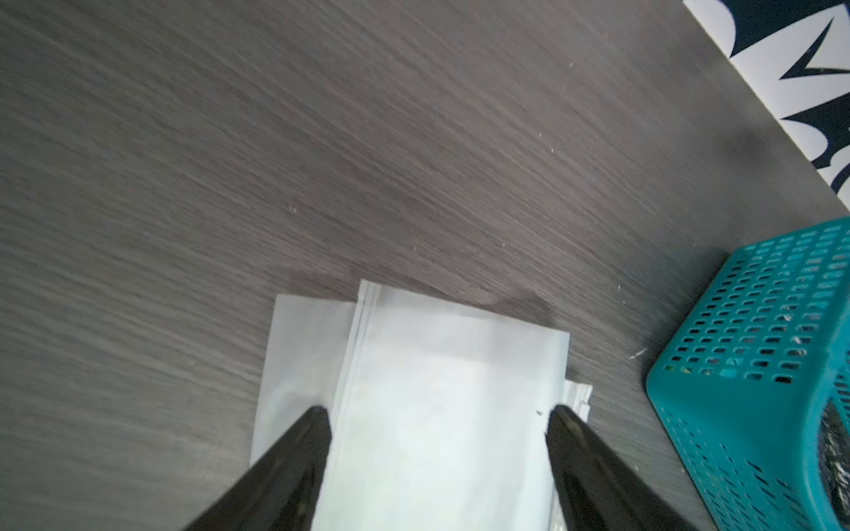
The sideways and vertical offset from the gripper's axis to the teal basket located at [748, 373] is 20 cm right and 6 cm down.
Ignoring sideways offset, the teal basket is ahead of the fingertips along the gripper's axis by 7 cm.
